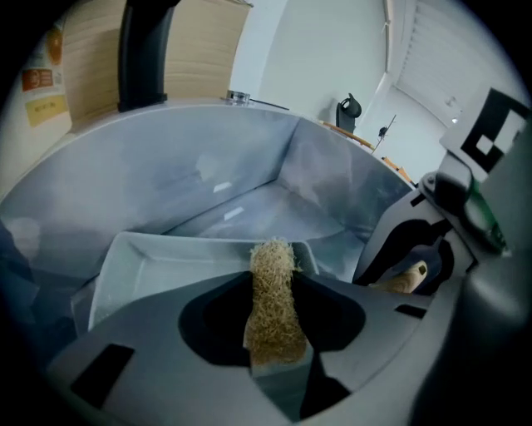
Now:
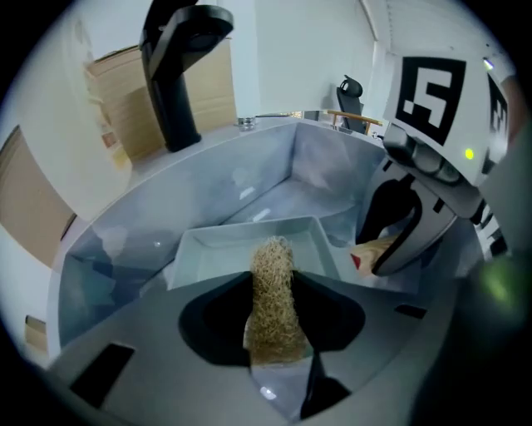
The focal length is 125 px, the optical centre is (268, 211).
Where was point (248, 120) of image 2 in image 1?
[241, 95]
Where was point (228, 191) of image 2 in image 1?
[187, 185]
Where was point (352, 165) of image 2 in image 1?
[354, 183]
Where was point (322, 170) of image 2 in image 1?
[316, 181]
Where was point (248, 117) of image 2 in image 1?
[241, 92]
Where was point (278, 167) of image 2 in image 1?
[263, 165]
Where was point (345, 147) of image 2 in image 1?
[351, 161]
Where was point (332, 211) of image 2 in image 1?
[319, 234]
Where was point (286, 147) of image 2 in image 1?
[279, 143]
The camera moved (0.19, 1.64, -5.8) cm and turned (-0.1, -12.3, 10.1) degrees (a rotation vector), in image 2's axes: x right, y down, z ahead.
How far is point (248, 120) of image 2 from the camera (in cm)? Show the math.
In image 1: (241, 95)
Lens distortion: too large to triangulate
Estimated depth: about 19.9 cm
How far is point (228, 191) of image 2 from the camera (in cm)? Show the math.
In image 1: (187, 185)
Lens distortion: too large to triangulate
Estimated depth: about 19.3 cm
